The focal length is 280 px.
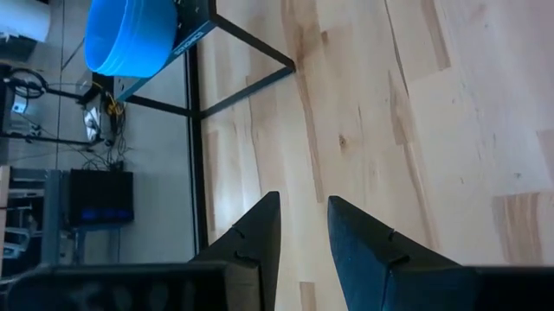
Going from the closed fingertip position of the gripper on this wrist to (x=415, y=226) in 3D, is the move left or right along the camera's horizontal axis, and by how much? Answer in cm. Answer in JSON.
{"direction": "right", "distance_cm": 12.7}

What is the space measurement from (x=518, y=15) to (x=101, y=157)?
341.9 centimetres

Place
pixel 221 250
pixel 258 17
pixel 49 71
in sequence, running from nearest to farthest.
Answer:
pixel 221 250, pixel 258 17, pixel 49 71

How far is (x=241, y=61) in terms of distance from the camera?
47.0 cm

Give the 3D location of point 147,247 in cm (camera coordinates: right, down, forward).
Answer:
(-107.4, 73.2, 227.1)

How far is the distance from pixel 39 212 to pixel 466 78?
10.039 feet

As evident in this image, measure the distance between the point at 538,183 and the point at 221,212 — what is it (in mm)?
398

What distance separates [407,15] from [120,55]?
11.93 inches

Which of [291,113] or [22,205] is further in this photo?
[22,205]

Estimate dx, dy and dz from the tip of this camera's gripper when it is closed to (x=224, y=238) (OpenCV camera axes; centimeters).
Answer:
(-2.4, 0.1, -3.9)

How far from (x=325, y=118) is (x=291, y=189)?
106mm

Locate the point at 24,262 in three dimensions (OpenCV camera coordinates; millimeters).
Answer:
(-2013, 826, 2195)

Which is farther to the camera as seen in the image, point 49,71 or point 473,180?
point 49,71

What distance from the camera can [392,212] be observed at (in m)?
0.29

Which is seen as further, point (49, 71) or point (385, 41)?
point (49, 71)

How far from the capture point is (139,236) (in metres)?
2.37

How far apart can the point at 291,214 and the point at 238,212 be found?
10.3cm

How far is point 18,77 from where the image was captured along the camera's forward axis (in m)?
2.46

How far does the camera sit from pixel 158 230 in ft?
7.19

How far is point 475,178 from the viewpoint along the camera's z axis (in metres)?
0.25

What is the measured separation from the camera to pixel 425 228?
0.27 meters

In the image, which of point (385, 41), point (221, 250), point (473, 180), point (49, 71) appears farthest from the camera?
point (49, 71)

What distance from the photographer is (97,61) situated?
314 millimetres

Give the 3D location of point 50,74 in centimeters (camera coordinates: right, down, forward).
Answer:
(-342.7, -124.9, 415.2)

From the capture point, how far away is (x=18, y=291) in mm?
36

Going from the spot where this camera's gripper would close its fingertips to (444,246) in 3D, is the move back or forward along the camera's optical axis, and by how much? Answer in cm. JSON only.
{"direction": "forward", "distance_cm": 15.3}

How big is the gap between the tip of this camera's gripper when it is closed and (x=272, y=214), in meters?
0.03
